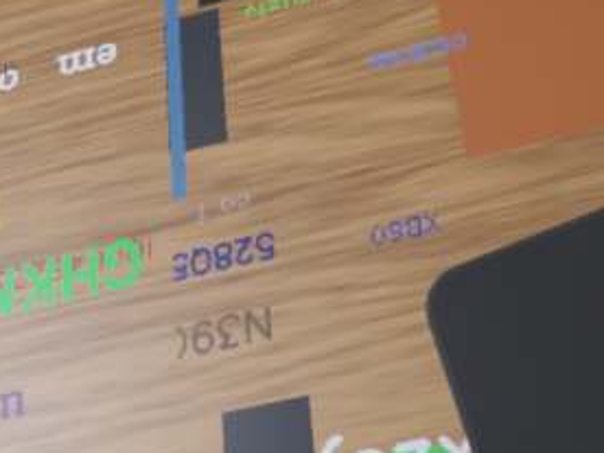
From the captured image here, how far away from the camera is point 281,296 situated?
0.209m

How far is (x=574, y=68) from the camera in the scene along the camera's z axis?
0.657 ft

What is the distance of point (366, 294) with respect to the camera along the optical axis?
7.92 inches

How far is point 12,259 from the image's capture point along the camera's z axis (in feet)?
0.788

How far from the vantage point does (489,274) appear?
7.22 inches

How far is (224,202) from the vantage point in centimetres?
22.3

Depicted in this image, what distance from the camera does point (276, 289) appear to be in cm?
21.0

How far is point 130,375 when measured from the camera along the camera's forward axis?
0.216 metres
